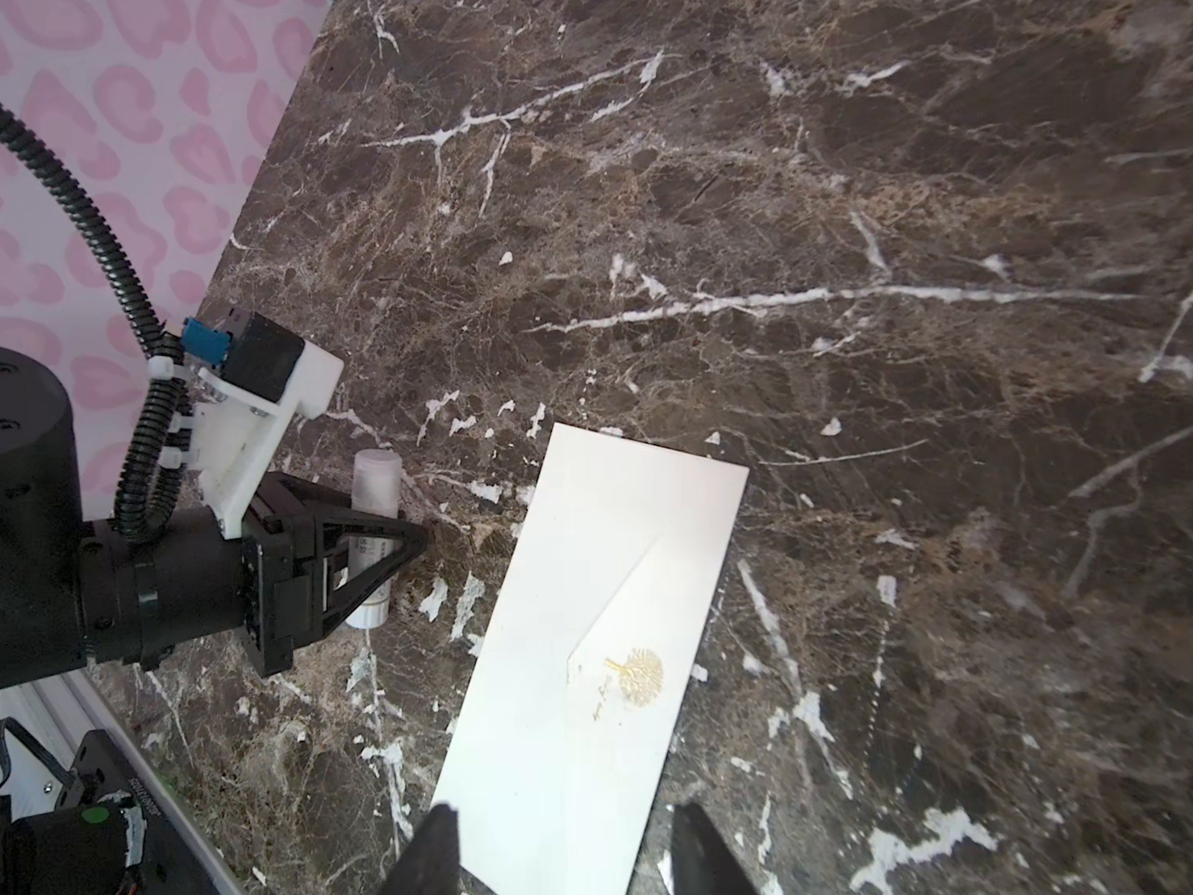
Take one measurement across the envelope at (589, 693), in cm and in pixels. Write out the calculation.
Real size ≈ 10.7 cm
Endpoints: (478, 660), (675, 719)
Size in pixels = √((675 − 478)² + (719 − 660)²) = 206 px
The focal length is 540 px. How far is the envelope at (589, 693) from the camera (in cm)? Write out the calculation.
Depth = focal length × real size / size in pixels = 540 × 10.7 / 206 = 28.0 cm
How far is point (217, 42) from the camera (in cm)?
57.0
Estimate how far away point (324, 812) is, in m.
0.323
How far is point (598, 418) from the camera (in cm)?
30.2
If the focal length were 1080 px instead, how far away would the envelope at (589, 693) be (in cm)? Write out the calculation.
Depth = focal length × real size / size in pixels = 1080 × 10.7 / 206 = 56.1 cm
